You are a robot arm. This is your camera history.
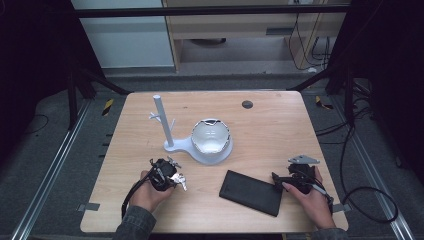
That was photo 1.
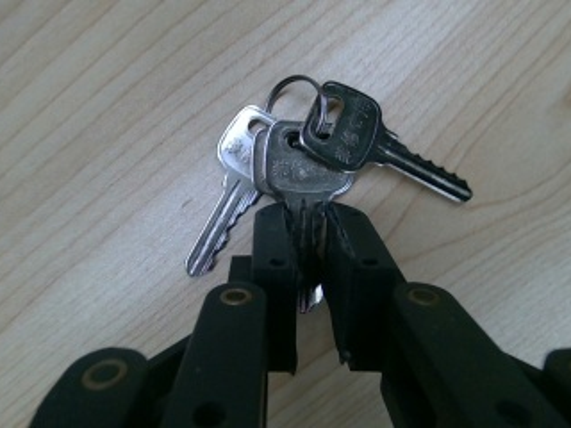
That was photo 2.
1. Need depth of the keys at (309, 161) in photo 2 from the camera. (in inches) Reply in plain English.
I'd estimate 3.7 inches.
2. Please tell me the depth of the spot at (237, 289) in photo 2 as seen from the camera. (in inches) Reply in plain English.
Around 2.8 inches.
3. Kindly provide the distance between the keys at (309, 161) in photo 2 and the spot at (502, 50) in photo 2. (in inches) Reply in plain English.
The distance is about 2.7 inches.
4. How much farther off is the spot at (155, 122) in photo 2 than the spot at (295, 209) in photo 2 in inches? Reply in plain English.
My estimate is 0.8 inches.
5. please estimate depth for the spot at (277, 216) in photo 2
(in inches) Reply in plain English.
I'd estimate 3.6 inches.
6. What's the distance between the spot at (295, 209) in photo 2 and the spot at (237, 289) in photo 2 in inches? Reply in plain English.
That's roughly 1.2 inches.
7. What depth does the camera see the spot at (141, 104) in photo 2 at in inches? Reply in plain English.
Close to 4.6 inches.
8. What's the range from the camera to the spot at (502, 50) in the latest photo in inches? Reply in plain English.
4.5 inches or so.
